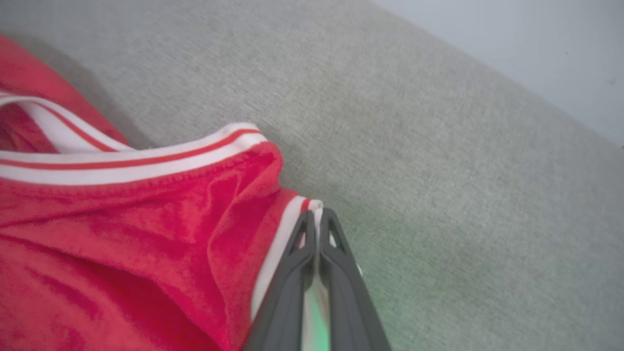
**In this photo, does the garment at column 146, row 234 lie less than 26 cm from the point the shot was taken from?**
yes

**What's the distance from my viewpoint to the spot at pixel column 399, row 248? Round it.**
14 cm

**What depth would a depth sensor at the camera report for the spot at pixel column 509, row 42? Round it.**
30 cm

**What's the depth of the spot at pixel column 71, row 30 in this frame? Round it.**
18 cm

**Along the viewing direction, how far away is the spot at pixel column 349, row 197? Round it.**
15 cm

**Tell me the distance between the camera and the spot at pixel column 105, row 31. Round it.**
18 cm

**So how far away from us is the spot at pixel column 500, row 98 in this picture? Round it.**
19 cm

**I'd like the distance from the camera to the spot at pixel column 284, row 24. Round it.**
19 cm

